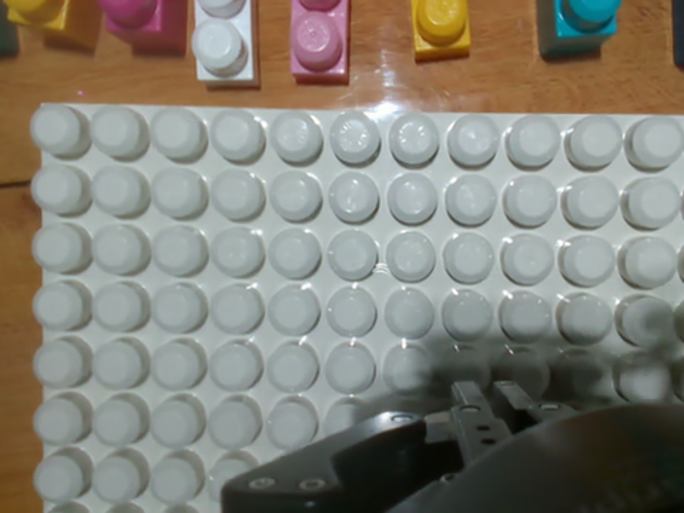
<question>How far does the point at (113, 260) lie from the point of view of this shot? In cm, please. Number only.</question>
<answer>35.4</answer>
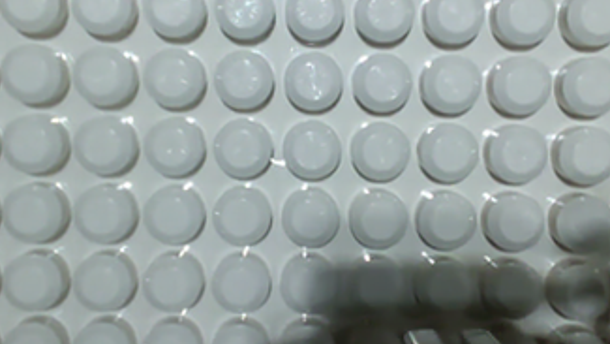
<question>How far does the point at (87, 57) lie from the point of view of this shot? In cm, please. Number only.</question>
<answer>38.1</answer>
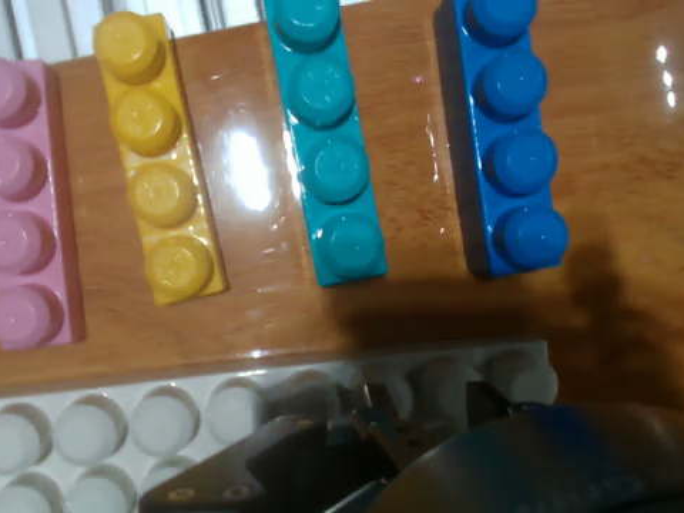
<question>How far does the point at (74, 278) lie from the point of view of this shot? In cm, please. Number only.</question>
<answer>29.5</answer>
